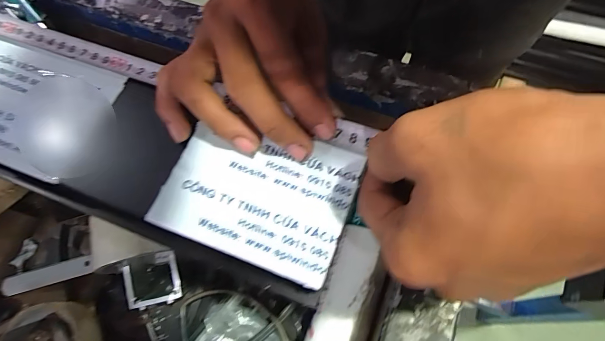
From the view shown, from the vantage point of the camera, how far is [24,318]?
0.300m

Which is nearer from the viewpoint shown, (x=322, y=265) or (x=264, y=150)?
(x=322, y=265)

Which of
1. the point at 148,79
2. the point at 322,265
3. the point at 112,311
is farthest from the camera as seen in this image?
the point at 112,311

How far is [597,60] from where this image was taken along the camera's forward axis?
3.448 ft

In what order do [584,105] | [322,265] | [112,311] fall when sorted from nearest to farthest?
[584,105]
[322,265]
[112,311]

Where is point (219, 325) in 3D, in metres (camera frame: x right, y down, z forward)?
(-0.071, 0.133, 0.301)

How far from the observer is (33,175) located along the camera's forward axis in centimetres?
26.0

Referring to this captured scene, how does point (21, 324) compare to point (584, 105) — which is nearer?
point (584, 105)

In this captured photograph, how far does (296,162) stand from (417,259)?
101 mm

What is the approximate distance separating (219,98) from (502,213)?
160 millimetres

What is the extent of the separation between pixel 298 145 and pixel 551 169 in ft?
0.429

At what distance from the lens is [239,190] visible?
21.5 cm

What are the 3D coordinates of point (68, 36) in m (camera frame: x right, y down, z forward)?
(-0.178, -0.101, 0.266)

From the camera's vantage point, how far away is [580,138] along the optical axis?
4.03 inches

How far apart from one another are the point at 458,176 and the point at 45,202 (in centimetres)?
38.9

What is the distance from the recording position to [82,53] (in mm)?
261

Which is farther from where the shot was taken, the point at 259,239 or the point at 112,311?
the point at 112,311

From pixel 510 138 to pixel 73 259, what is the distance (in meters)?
0.367

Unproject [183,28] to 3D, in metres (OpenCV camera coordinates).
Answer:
(-0.115, -0.137, 0.339)

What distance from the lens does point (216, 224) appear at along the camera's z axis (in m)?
0.207

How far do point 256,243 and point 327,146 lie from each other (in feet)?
0.243

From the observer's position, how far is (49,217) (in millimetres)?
359

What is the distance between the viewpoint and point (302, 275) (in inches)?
7.61
